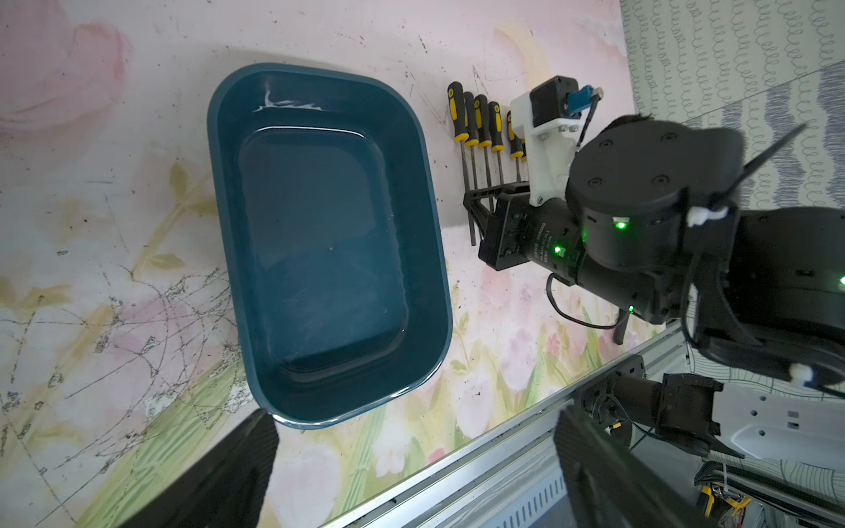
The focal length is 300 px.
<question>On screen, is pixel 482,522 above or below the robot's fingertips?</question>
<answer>below</answer>
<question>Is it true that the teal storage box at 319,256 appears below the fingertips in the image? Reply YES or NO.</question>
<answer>NO</answer>
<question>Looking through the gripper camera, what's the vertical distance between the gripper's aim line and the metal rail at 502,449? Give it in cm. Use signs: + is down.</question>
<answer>28.1</answer>
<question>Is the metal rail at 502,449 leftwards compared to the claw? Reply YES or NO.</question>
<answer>NO</answer>
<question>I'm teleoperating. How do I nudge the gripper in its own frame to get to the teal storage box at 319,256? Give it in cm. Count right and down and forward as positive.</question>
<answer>-9.1, 3.7, 18.6</answer>
